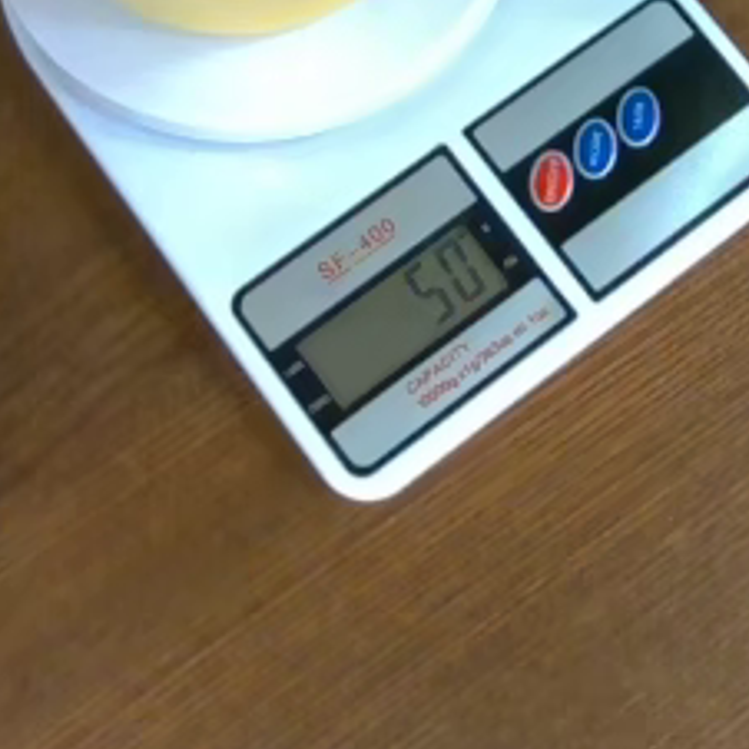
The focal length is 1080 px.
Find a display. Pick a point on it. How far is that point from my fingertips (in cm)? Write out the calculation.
Where the fingertips would meet: at (452, 639), depth: about 9.5 cm
Display: at (442, 286), depth: about 27.1 cm
Ahead = object depth - fingertip depth = 27.1 - 9.5 = 17.6 cm
Right of the fingertips: about -0.4 cm
Down from the fingertips: about -2.7 cm
Total distance = sqrt(ahead^2 + right^2 + down^2) = sqrt(17.6^2 + (-0.4)^2 + (-2.7)^2) = 17.8 cm
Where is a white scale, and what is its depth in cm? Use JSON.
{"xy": [435, 173], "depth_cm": 27.6}
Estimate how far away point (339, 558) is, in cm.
27.1
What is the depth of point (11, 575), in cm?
27.2
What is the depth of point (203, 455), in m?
0.279
